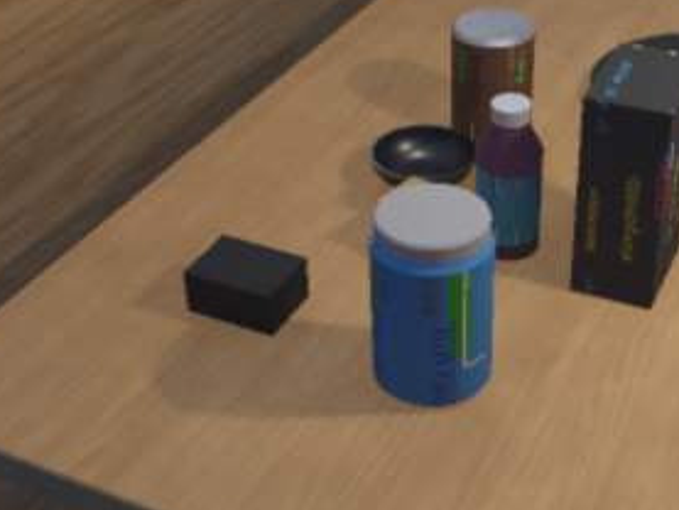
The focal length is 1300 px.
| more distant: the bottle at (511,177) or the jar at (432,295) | The bottle |
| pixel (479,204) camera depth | 33.5 inches |
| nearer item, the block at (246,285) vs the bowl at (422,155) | The block |
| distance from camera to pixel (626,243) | 37.2 inches |
